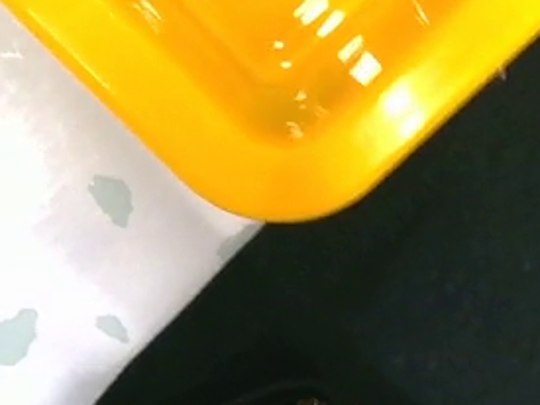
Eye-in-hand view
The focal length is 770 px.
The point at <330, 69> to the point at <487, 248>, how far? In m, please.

They're about 0.057 metres apart.

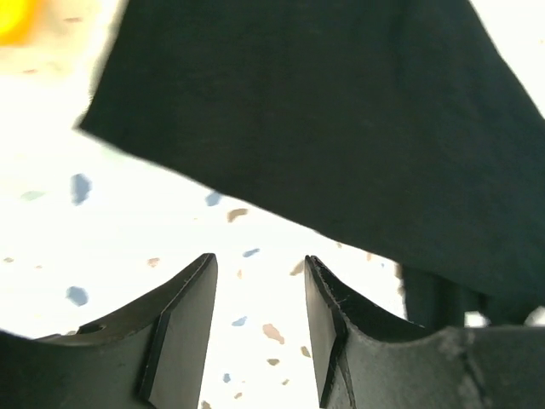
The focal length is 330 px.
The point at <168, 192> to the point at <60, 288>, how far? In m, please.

They're about 0.095 metres apart.

